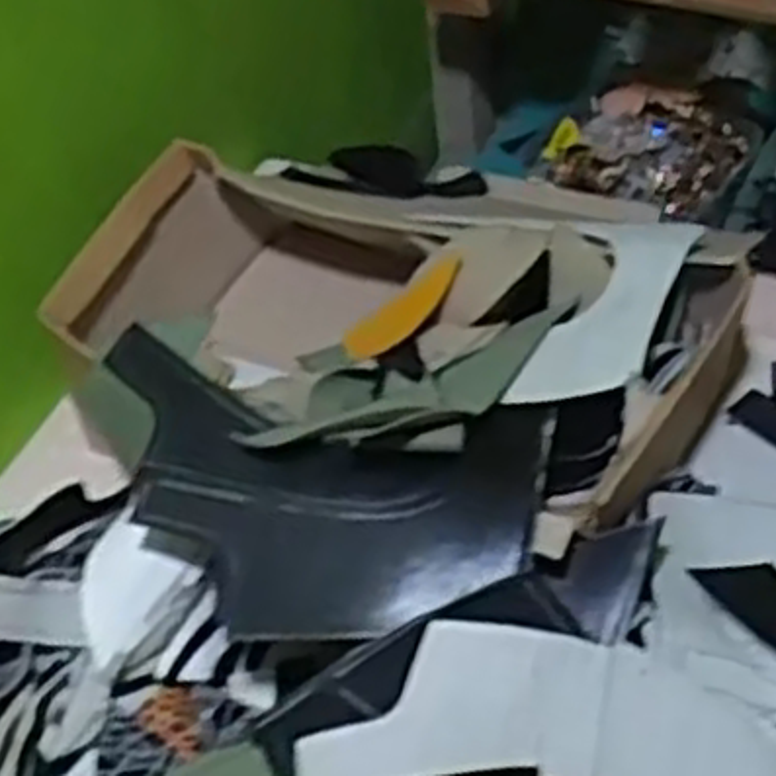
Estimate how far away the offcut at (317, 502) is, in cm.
61.7
